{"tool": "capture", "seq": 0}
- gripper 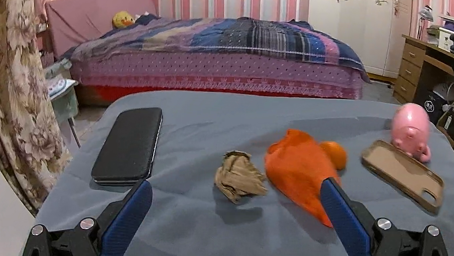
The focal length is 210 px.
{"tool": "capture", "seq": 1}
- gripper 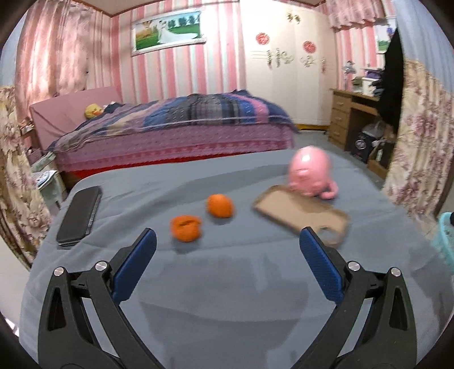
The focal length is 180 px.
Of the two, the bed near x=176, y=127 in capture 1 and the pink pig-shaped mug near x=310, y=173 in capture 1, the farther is the bed.
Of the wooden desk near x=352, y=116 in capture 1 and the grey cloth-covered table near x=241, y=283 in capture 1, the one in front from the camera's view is the grey cloth-covered table.
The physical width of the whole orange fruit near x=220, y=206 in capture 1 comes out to 4.1 centimetres.
